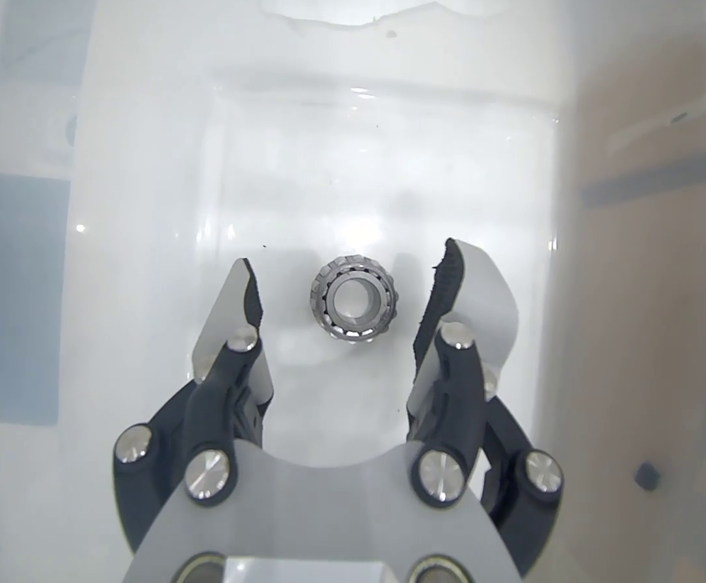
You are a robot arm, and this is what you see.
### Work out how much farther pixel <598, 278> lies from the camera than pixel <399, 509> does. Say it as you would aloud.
seven centimetres

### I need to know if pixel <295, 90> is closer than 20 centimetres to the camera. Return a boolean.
true

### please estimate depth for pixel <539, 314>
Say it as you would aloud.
fifteen centimetres

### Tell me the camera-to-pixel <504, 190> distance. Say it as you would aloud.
fifteen centimetres

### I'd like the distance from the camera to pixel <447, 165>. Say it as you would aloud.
fourteen centimetres

